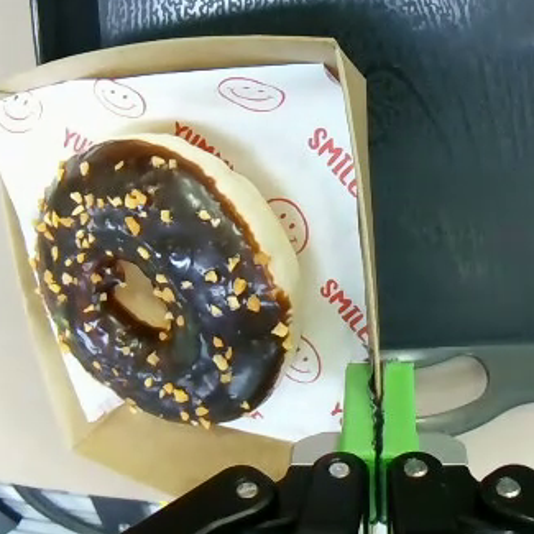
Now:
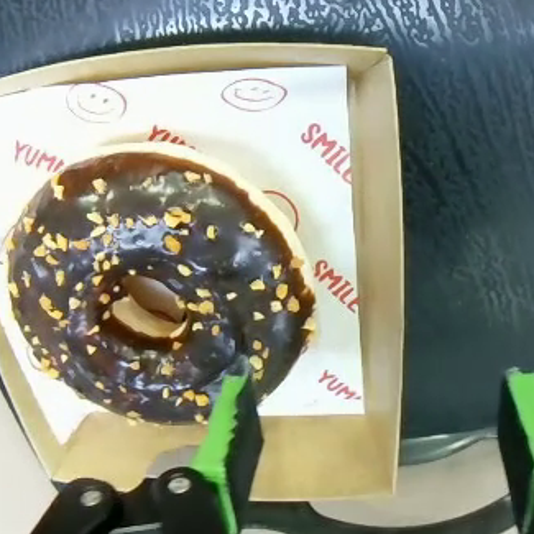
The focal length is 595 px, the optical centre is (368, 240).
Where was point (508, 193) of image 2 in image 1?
[500, 159]
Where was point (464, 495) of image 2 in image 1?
[440, 400]
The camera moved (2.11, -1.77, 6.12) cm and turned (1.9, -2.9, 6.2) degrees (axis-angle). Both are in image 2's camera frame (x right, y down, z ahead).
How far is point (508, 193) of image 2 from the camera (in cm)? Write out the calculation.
Same point in image 1: (500, 159)
Lens distortion: small
Corrected for the turn = (500, 159) rotated by (-1.9, 2.9, -6.2) degrees = (523, 163)
Shift in y = 163 − 193 = -30 px
Pixels from centre = 163 − 240 = -77 px
Depth = (focal length × move down − pixels from centre × move ahead) / shift = (595 × (-1.77) − (-77) × 6.12) / (-30) = (-1053.15 − (-471.24)) / (-30) = -581.91 / (-30) = 19.4 cm
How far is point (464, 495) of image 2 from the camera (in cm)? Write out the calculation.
Same point in image 1: (440, 400)
Lens distortion: too large to triangulate
Depth by eye ≈ 22.1 cm
